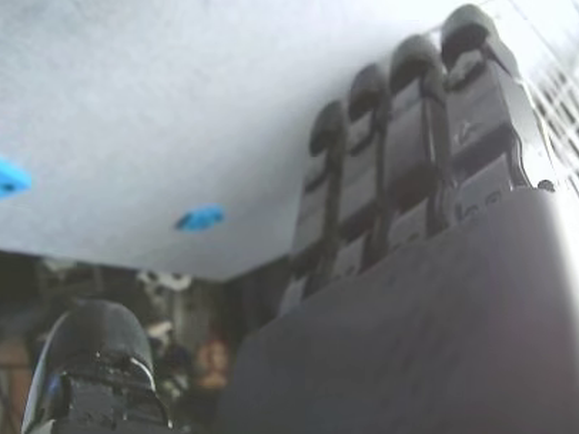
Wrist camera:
- What depth does the camera see the point at (207, 209) at?
- Looks like 537 millimeters.
- depth from camera for the point at (300, 54)
- The depth is 318 millimeters.
- Let me know the depth of the point at (325, 77).
- 360 millimeters or so.
- how far away is the point at (291, 90) from the camera in this shot
- Close to 359 millimeters.
- Is the distance from the camera to the point at (173, 87) smaller than the distance from the camera to the point at (126, 231)? (yes/no)
- yes
- distance camera the point at (173, 124)
- It's roughly 346 millimeters from the lens.
- Straight-line distance, the point at (291, 90) to the point at (300, 54)?
- Approximately 44 millimeters.
